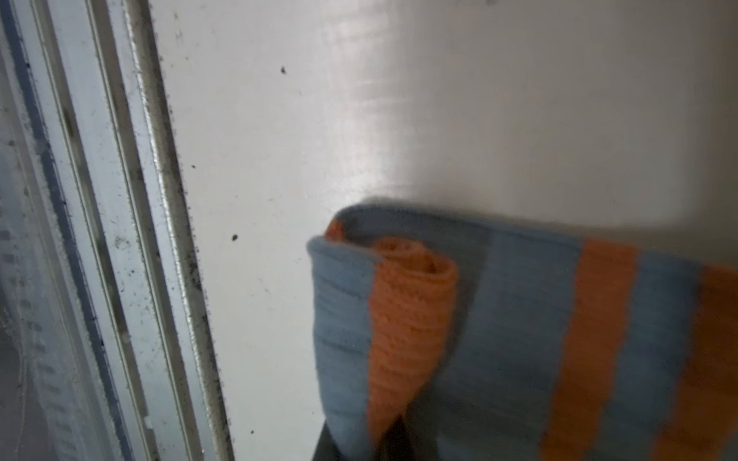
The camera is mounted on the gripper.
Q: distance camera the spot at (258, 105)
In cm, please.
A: 9.7cm.
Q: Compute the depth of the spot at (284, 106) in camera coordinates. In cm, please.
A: 9.4cm.
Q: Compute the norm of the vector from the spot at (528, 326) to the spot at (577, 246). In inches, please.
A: 0.8in.
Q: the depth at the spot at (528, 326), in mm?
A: 79mm.
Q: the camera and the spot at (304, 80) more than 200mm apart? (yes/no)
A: No.
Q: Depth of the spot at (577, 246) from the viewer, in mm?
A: 74mm.
